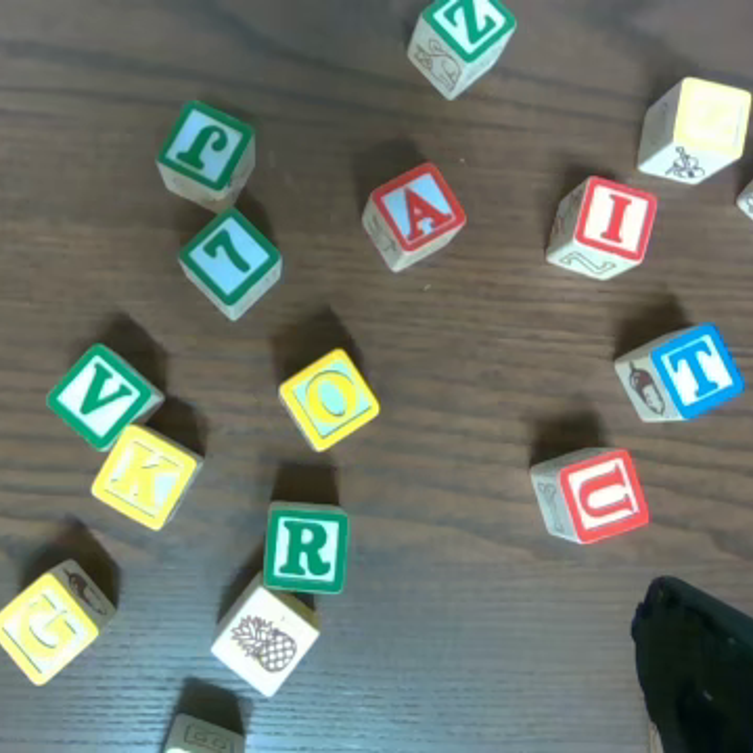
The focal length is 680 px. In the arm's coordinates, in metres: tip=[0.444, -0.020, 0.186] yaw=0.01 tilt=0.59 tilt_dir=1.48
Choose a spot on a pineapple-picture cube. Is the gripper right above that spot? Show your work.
Pineapple-picture cube: pixel (270, 626)
Where the gripper would land: (270, 523)
Error right in the image: about 0.001 m
Error up in the image: about -0.038 m
Image right, in the arm's axes = (cos(yaw), sin(yaw)) = (cos(0.01), sin(0.01)) = (1.000, 0.010)
Image up, in the arm's axes = (-sin(yaw), cos(yaw)) = (-0.010, 1.000)
Move = error right * image right + error up * image up = 0.001 * (1.000, 0.010) + (-0.038) * (-0.010, 1.000) = (0.001, -0.038) m
New position = tip + move = (0.444, -0.020) + (0.001, -0.038) = (0.445, -0.058) m
Distance to move = sqrt(0.001^2 + (-0.038)^2) = 0.038 m
Lined up (within 0.02 m)? 0.038 >= 0.02, so no
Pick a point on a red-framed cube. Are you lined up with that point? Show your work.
Red-framed cube: pixel (415, 218)
Where the gripper would land: (270, 523)
Error right in the image: about 0.055 m
Error up in the image: about 0.118 m
Image right, in the arm's axes = (cos(yaw), sin(yaw)) = (cos(0.01), sin(0.01)) = (1.000, 0.010)
Image up, in the arm's axes = (-sin(yaw), cos(yaw)) = (-0.010, 1.000)
Move = error right * image right + error up * image up = 0.055 * (1.000, 0.010) + 0.118 * (-0.010, 1.000) = (0.054, 0.119) m
New position = tip + move = (0.444, -0.020) + (0.054, 0.119) = (0.498, 0.099) m
Distance to move = sqrt(0.054^2 + 0.119^2) = 0.131 m
Lined up (within 0.02 m)? 0.131 >= 0.02, so no
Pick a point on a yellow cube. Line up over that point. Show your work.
Yellow cube: pixel (327, 396)
Where the gripper would land: (270, 523)
Error right in the image: about 0.020 m
Error up in the image: about 0.048 m
Image right, in the arm's axes = (cos(yaw), sin(yaw)) = (cos(0.01), sin(0.01)) = (1.000, 0.010)
Image up, in the arm's axes = (-sin(yaw), cos(yaw)) = (-0.010, 1.000)
Move = error right * image right + error up * image up = 0.020 * (1.000, 0.010) + 0.048 * (-0.010, 1.000) = (0.020, 0.048) m
New position = tip + move = (0.444, -0.020) + (0.020, 0.048) = (0.464, 0.028) m
Distance to move = sqrt(0.020^2 + 0.048^2) = 0.052 m
Already lined up (within 0.02 m)? 0.052 >= 0.02, so no
